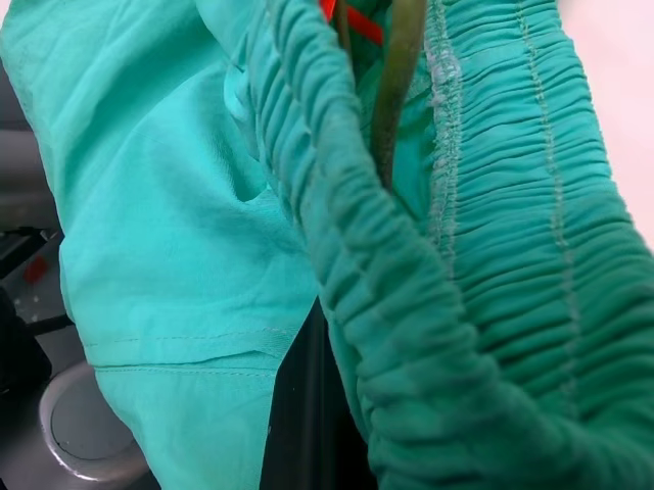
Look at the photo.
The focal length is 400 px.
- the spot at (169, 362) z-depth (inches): 4.1
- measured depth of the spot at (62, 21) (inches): 5.1
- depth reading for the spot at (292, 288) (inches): 4.0
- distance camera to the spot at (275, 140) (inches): 2.7
